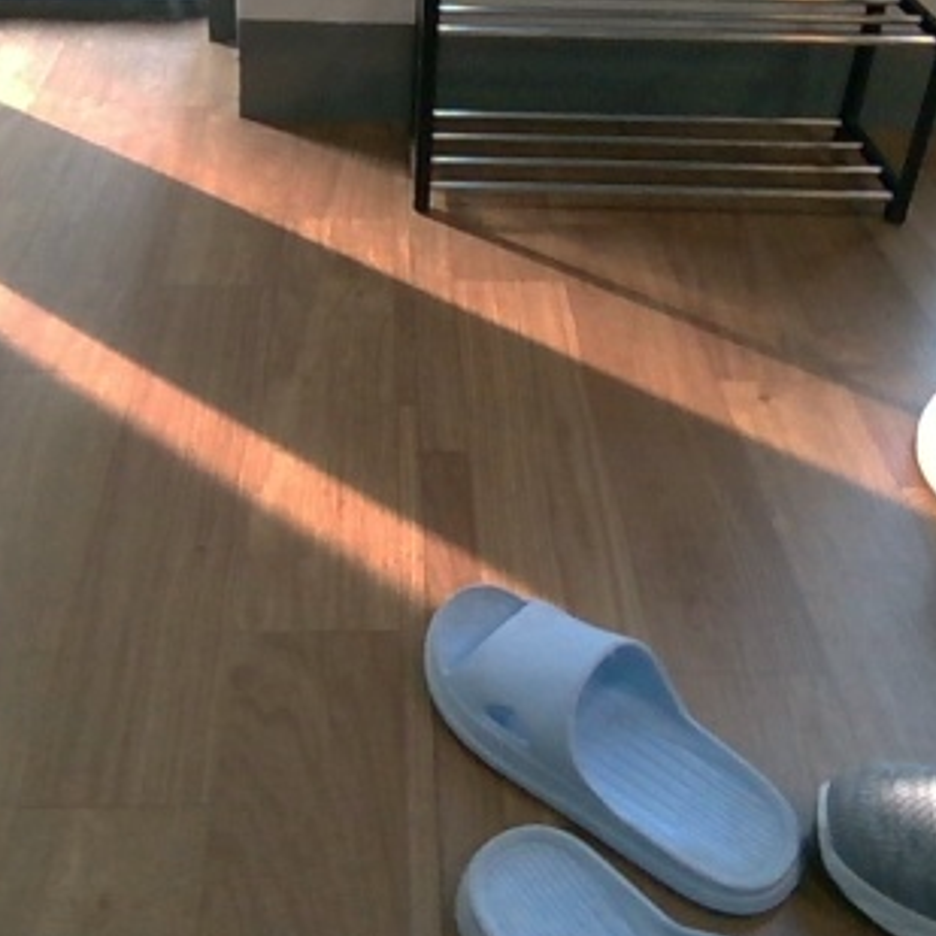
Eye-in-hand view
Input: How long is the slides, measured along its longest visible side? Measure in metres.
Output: 0.234 meters.
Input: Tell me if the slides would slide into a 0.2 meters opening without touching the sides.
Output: Yes.
